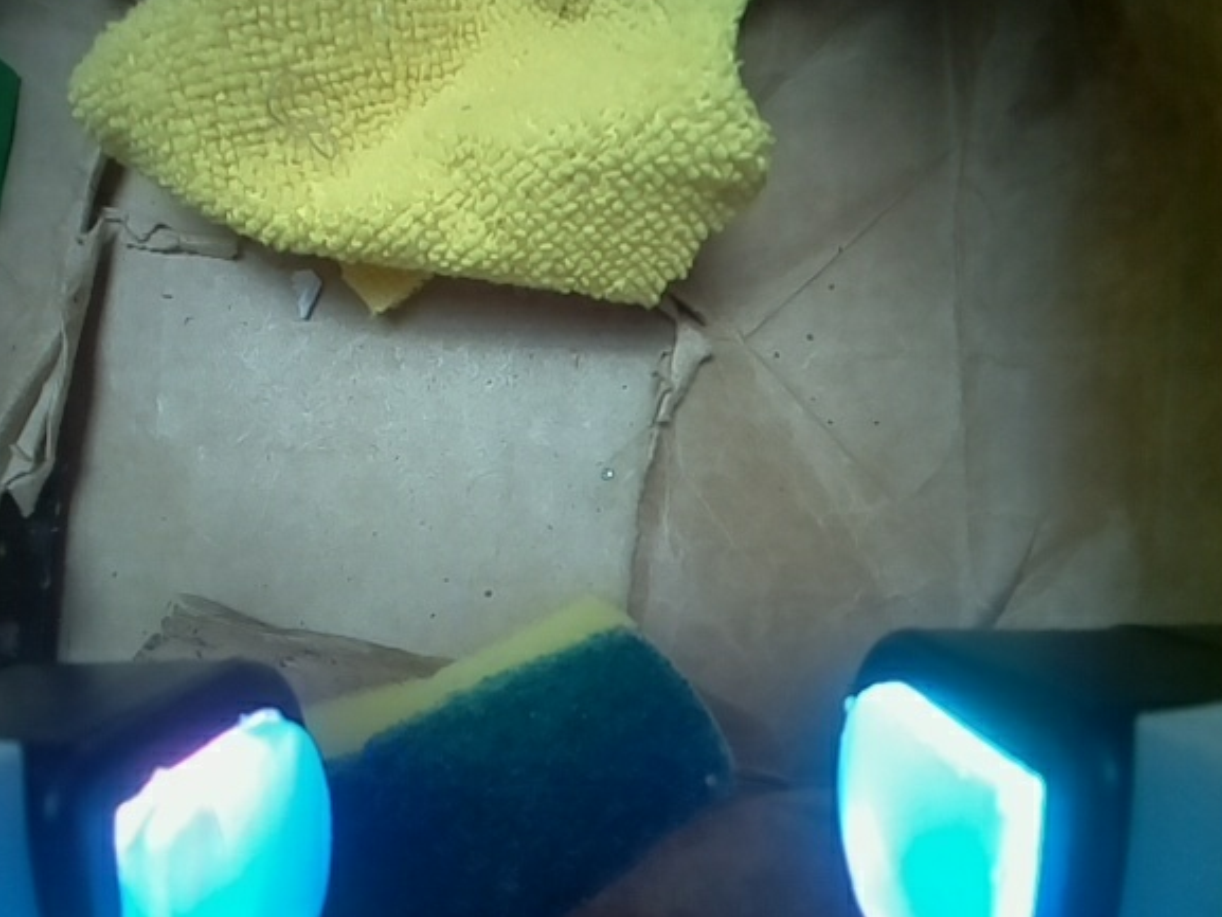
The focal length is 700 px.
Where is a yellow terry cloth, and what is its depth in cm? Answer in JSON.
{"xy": [498, 109], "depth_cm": 9.5}
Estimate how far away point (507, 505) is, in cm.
12.3
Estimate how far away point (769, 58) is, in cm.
11.9
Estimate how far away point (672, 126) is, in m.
0.086
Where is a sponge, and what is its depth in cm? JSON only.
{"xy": [502, 784], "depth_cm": 8.2}
